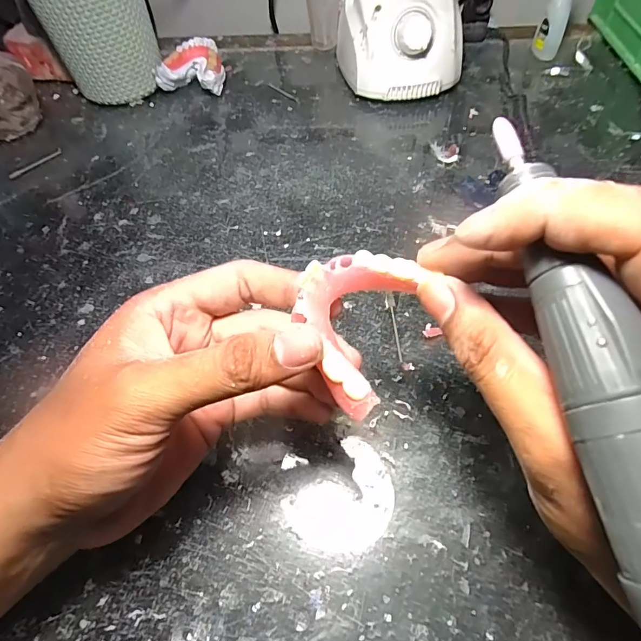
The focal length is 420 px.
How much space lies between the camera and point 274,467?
0.733 feet

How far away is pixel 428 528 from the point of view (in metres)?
0.208

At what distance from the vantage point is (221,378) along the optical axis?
144 millimetres

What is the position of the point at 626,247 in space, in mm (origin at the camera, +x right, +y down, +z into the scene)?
(72, -17, 100)

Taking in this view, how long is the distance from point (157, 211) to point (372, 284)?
24.0 centimetres

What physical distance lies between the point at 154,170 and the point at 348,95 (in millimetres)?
197

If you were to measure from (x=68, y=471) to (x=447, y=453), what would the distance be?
0.174m

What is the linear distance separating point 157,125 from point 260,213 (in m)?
0.165

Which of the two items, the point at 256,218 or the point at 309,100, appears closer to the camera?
the point at 256,218

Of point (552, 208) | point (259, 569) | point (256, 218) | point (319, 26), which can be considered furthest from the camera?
point (319, 26)

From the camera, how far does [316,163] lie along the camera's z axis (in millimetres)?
361

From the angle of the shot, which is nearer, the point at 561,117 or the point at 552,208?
the point at 552,208

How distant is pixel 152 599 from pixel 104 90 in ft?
1.400

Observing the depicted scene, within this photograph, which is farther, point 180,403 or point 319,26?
point 319,26

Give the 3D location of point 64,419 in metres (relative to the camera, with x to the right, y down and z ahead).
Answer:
(-0.087, 0.033, 0.143)

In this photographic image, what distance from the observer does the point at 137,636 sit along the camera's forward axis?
0.188 m

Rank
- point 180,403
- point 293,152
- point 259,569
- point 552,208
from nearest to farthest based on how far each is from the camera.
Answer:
1. point 552,208
2. point 180,403
3. point 259,569
4. point 293,152

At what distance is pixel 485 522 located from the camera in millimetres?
206

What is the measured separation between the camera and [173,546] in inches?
8.13

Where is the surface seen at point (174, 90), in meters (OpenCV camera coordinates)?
(-0.148, -0.233, 0.430)

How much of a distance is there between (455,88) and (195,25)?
0.329 m

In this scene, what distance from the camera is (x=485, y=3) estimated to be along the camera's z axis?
0.435 m

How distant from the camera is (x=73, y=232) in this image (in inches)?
13.01
